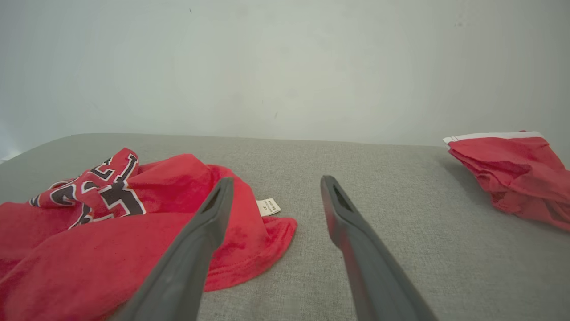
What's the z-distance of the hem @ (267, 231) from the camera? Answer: I'd say 21.8 centimetres.
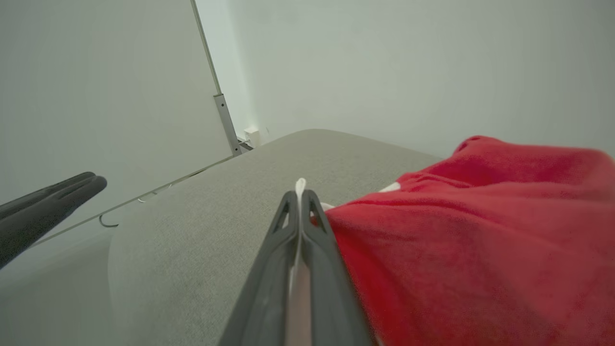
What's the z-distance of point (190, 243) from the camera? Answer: I'd say 32.0 centimetres.
